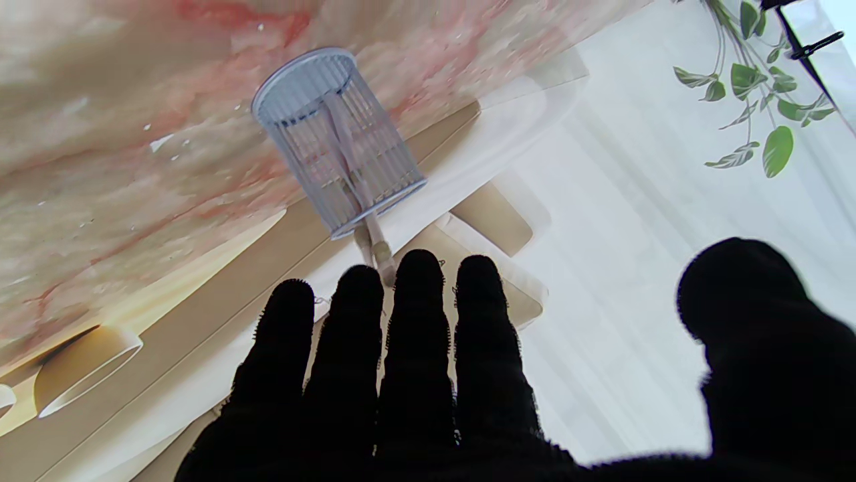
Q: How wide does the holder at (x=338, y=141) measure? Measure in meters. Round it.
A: 0.11 meters
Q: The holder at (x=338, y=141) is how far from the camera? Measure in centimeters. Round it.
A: 26 centimeters
